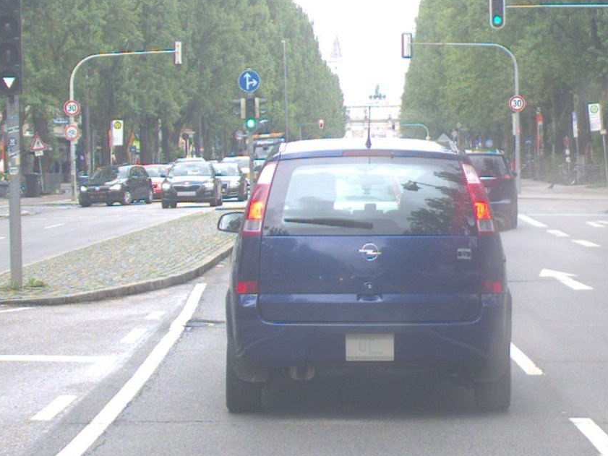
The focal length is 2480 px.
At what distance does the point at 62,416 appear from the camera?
1436cm

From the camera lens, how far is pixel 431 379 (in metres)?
14.2

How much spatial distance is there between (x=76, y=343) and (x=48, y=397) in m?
4.05

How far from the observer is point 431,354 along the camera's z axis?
13.6 metres

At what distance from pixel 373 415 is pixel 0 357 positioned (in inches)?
194

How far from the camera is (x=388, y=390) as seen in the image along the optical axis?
44.5 ft

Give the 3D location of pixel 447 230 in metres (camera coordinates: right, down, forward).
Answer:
(0.81, 0.01, 14.07)

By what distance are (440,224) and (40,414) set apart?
265 cm

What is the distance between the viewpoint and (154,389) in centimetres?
1608

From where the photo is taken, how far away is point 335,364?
1366 centimetres

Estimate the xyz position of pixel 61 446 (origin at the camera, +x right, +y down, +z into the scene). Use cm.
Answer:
(-126, 113, 1293)

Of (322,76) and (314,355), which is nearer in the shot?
(314,355)

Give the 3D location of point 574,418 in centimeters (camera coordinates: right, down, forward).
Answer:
(154, 108, 1408)

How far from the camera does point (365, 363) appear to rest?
1360 cm

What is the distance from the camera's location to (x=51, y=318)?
2268cm

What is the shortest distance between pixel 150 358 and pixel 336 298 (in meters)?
4.91

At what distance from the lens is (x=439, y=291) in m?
13.7

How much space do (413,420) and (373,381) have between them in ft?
1.07

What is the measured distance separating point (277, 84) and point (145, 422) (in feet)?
181
